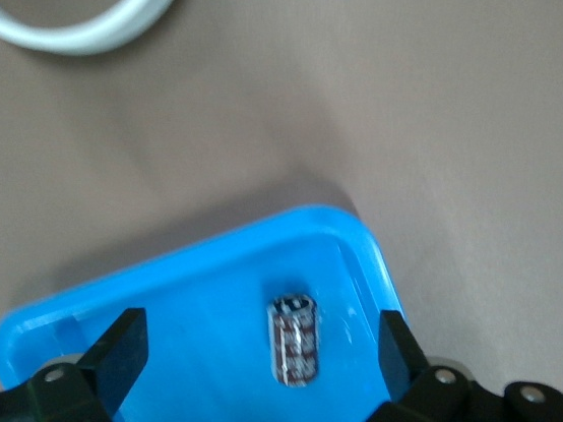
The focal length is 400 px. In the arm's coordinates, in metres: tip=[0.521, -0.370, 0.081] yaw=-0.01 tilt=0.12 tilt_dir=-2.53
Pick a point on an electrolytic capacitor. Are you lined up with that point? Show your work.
Electrolytic capacitor: pixel (292, 312)
Where the gripper would land: (285, 258)
Error right in the picture ~ 0.006 m
Error up in the picture ~ -0.025 m
Picture right, in the arm's axes = (cos(yaw), sin(yaw)) = (cos(-0.01), sin(-0.01)) = (1.000, -0.010)
Picture up, in the arm's axes = (-sin(yaw), cos(yaw)) = (0.010, 1.000)
Move = error right * picture right + error up * picture up = 0.006 * (1.000, -0.010) + (-0.025) * (0.010, 1.000) = (0.006, -0.025) m
Goal = tip + move = (0.521, -0.370) + (0.006, -0.025) = (0.527, -0.395) m
Length of the move = sqrt(0.006**2 + (-0.025)**2) = 0.026 m
Lined up (within 0.02 m)? 0.026 >= 0.02, so no
